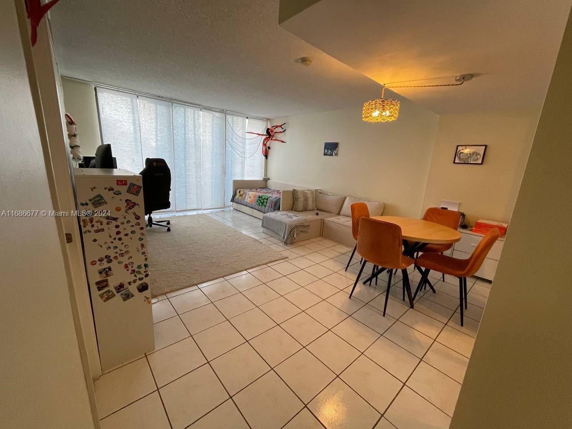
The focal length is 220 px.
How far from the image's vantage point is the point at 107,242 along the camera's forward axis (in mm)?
1345

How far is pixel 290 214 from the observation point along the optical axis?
13.7 ft

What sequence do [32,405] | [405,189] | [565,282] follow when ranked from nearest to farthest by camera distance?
1. [32,405]
2. [565,282]
3. [405,189]

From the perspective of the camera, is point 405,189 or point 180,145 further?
point 180,145

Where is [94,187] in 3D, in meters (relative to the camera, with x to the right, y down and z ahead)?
(-1.11, -0.16, 1.27)

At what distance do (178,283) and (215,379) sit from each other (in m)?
1.27

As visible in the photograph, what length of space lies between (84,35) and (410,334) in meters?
4.24

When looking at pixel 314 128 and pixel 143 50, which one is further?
pixel 314 128

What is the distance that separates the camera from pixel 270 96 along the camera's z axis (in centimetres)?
395

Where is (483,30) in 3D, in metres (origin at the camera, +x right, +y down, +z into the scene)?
(1.16, -1.08, 1.28)

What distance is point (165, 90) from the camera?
400 centimetres

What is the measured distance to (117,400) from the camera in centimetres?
128

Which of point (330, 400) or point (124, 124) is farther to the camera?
point (124, 124)

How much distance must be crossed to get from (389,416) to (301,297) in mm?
1177

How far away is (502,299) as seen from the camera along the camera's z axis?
0.66 metres

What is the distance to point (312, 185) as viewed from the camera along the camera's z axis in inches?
213

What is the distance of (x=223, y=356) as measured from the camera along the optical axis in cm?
160

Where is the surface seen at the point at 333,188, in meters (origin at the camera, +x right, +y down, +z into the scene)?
(1.08, -0.58, 4.93)

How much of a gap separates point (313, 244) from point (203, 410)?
290 centimetres

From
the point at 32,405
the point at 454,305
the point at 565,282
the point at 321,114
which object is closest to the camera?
the point at 32,405

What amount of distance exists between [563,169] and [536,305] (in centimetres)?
37

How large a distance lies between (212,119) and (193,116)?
1.48 feet

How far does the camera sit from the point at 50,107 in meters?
1.07
